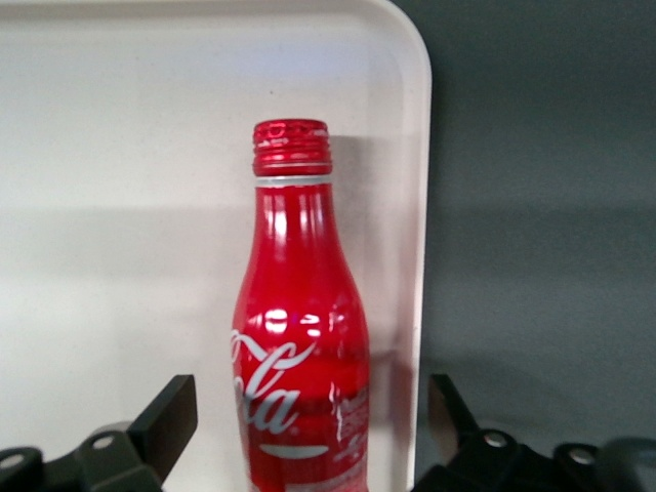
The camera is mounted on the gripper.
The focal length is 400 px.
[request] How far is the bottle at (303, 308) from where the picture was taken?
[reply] ~13.4 cm
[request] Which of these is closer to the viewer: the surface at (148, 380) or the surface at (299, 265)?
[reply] The surface at (299, 265)
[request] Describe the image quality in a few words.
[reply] Slightly soft and grainy
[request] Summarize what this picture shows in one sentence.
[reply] A red Coca-Cola bottle with a red cap lies on a white tray over a dark grey surface, with black gripper fingers at the bottom edge.
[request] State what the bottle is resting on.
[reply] The red bottle is on a white tray.
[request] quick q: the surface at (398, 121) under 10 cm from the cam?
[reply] No
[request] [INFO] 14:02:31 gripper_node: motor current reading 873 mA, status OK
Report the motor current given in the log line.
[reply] 873 mA
